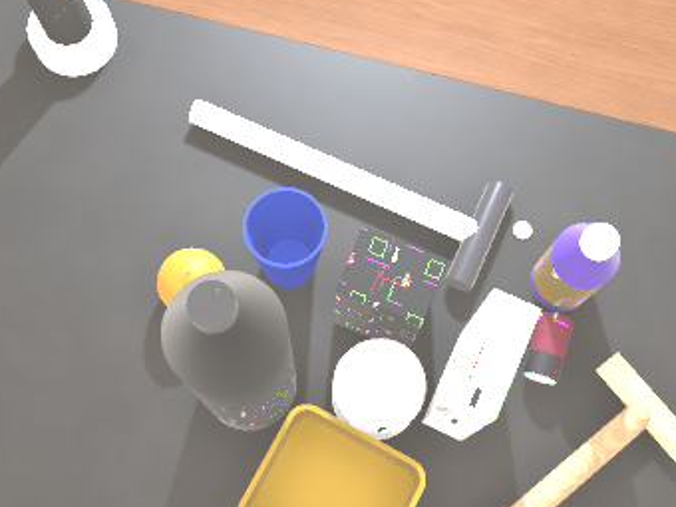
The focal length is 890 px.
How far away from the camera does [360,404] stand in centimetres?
73.6

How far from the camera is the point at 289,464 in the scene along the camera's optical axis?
0.811m

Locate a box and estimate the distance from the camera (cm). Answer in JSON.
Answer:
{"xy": [482, 366], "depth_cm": 66.7}

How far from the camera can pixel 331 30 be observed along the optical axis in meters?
1.758

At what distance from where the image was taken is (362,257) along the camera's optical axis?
0.747 metres

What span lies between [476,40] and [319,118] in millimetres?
932

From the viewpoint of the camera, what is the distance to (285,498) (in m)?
0.803

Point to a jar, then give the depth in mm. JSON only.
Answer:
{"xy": [378, 388], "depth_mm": 740}

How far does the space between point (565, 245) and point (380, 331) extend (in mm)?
181

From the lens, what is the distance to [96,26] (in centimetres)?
90.5

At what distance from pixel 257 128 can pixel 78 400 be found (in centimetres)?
31.4

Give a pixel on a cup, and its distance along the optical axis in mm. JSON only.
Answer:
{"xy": [285, 235], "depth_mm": 864}

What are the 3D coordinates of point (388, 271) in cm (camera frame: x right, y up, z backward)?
(4.3, -1.5, -74.4)

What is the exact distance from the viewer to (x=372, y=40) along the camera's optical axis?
69.01 inches

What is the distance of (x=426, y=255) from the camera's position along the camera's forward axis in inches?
29.47

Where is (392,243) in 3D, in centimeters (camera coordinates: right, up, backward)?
(4.6, 0.8, -75.1)
